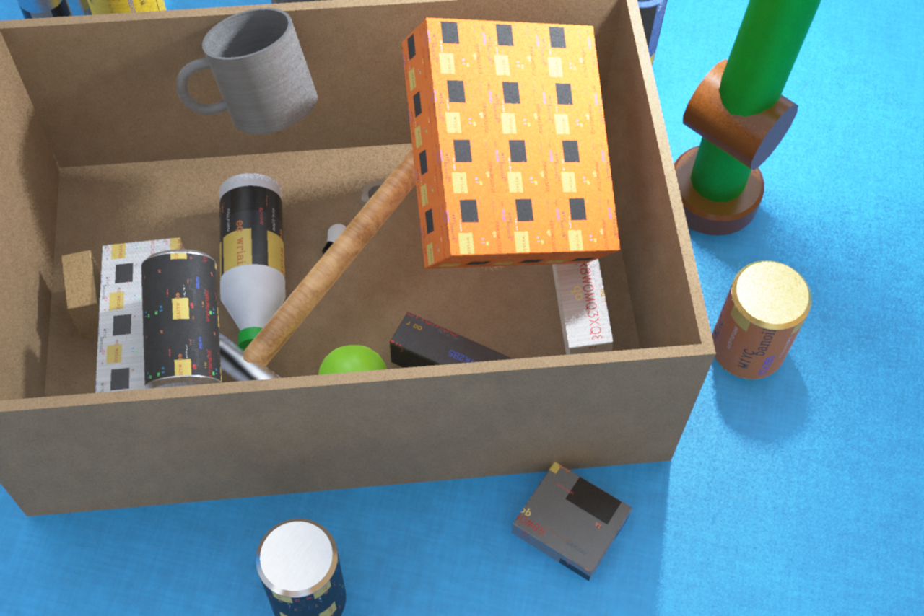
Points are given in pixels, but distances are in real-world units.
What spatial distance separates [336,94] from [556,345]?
0.34 meters

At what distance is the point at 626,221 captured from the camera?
127.9 centimetres

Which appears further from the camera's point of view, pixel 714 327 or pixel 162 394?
pixel 714 327

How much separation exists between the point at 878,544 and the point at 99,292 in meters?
0.77

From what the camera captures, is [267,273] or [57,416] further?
[267,273]

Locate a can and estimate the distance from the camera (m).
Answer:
[180, 319], 1.099 m

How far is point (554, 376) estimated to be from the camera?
1.02 metres

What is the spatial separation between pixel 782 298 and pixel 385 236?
1.340 ft

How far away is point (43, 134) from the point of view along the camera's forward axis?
4.249 feet

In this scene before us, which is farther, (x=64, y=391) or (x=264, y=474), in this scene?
(x=64, y=391)

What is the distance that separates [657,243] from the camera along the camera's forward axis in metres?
1.15

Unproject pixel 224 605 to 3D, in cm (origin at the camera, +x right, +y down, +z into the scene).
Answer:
(-21.1, 26.4, 112.7)

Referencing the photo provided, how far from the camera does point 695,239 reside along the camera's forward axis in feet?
4.35

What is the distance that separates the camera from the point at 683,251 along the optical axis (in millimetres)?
1059

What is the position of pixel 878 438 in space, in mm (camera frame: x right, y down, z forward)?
(400, 126, 1219)

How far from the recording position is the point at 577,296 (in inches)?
46.14

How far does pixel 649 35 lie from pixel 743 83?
0.23m

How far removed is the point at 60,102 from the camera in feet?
4.14
